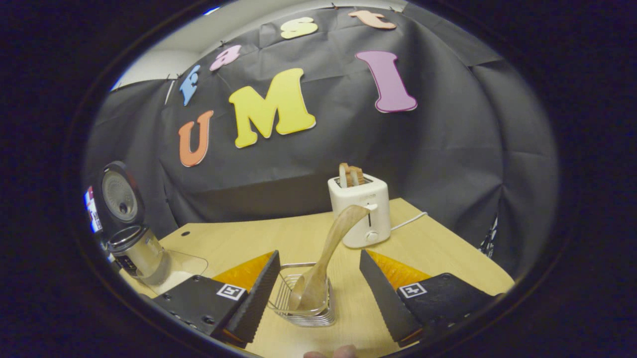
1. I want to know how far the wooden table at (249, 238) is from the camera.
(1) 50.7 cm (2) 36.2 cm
1
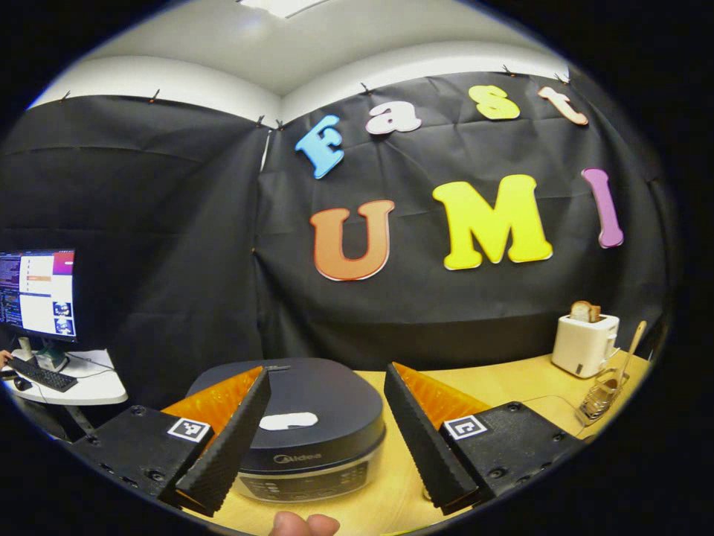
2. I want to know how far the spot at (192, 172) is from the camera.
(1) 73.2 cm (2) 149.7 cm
1
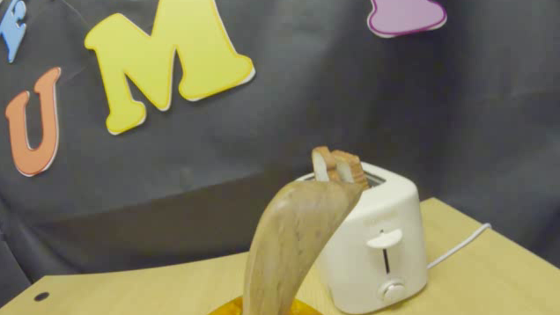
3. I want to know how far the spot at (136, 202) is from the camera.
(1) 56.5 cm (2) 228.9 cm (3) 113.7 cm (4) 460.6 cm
1
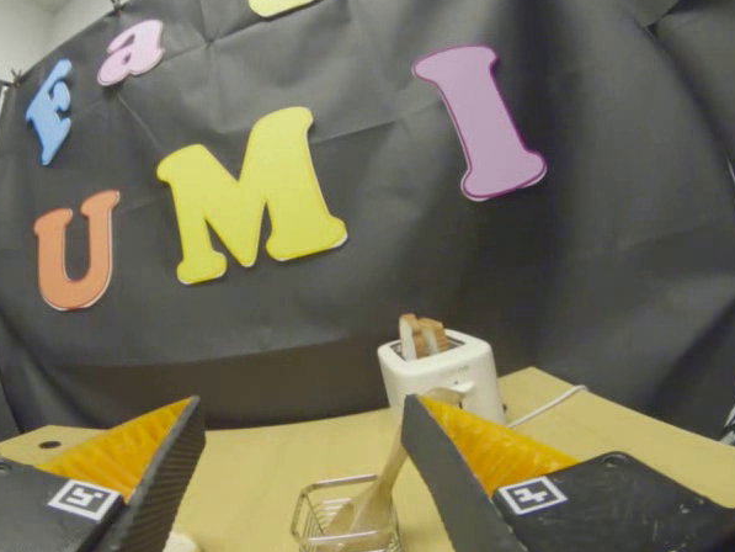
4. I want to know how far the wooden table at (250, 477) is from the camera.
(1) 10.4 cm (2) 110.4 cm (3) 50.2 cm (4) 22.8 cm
3
